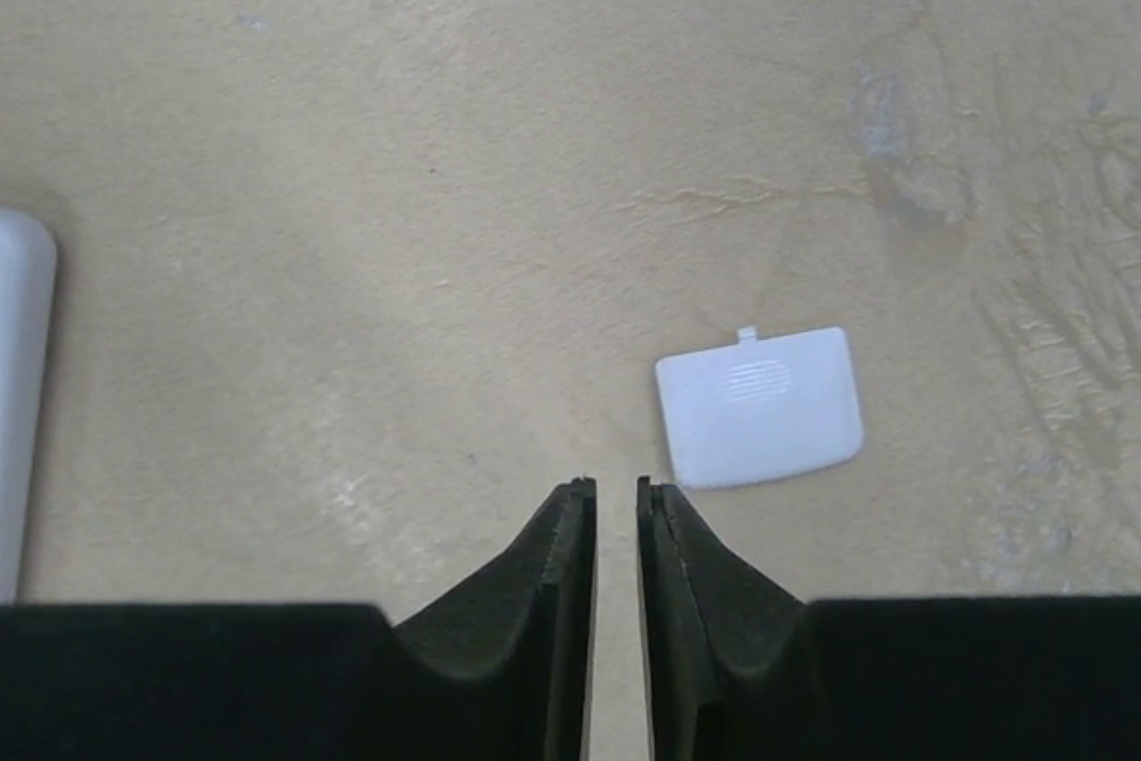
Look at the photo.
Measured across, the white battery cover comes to 51 millimetres.
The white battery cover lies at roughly 214 millimetres from the camera.
